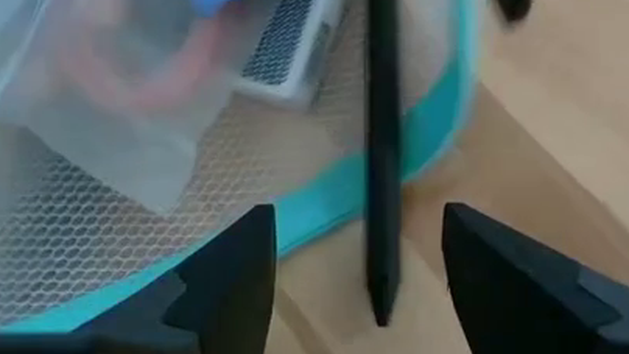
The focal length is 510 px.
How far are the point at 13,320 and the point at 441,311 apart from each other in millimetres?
124

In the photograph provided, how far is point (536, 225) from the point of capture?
12.9cm

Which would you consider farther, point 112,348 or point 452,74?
point 452,74

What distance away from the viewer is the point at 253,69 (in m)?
0.152

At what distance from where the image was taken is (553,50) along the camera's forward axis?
0.435 feet

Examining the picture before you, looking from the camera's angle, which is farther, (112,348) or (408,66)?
(408,66)

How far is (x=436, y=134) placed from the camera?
0.458 ft

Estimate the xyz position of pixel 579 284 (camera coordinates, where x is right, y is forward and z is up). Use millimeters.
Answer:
(36, 69, -15)

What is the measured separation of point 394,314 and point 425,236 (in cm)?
2.2

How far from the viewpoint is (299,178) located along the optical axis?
149 millimetres

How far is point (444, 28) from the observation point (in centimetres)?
14.2

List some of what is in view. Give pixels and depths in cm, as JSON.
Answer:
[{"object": "thin black rod", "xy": [382, 92], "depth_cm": 13.8}]

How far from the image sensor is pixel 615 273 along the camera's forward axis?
4.78 inches

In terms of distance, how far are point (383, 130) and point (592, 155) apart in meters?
0.053

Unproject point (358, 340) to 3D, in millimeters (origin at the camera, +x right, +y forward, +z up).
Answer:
(12, 139, -44)

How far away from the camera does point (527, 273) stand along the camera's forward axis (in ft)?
0.241

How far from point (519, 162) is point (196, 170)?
9.3 centimetres
